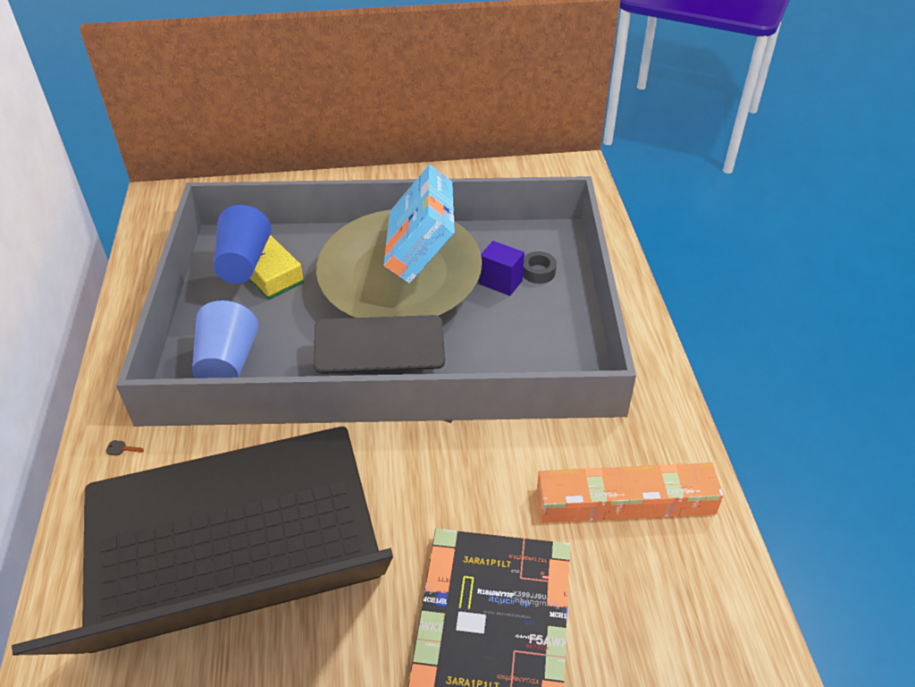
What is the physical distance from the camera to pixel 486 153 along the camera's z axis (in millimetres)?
1474

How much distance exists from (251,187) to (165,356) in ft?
0.975

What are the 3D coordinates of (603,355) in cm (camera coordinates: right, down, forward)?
(19.0, 1.6, 111.1)

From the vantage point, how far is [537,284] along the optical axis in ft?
3.969

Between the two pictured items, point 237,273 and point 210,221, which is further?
point 210,221

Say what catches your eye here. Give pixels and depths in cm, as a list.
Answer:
- box [419, 224]: 104.0 cm
- block [501, 267]: 116.4 cm

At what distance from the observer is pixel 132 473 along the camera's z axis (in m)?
0.973

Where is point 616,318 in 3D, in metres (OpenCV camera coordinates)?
(0.196, -0.032, 1.058)

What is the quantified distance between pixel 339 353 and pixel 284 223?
34.6cm

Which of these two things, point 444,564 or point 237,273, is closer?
point 444,564

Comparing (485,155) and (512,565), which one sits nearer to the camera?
(512,565)

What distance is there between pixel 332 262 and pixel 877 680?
1198mm

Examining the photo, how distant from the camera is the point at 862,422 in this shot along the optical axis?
191.2 cm

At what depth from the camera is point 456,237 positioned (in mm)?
1202

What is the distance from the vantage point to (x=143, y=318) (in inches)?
41.77

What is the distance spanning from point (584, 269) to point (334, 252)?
0.357 meters

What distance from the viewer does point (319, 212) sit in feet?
4.250

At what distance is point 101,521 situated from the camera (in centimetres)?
92.8
